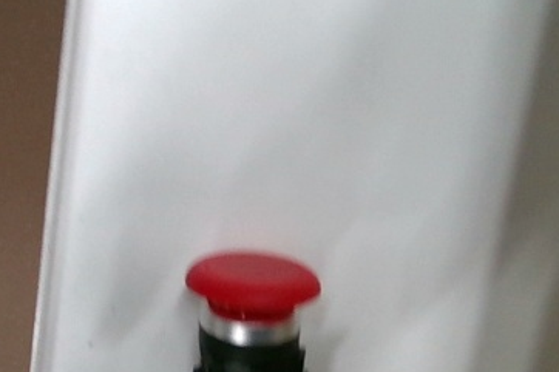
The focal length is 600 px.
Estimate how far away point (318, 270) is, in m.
0.211
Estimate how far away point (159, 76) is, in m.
0.199
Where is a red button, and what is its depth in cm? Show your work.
Position in the image: (246, 284)
Edge pixels: (189, 287), (320, 287)
Span in the image = 320 − 189 = 131 px
Actual span ≈ 4.1 cm
Distance from the camera = focal length × actual span ÷ span in the image = 600 × 4.1 ÷ 131 = 18.8 cm
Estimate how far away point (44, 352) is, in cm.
21.2
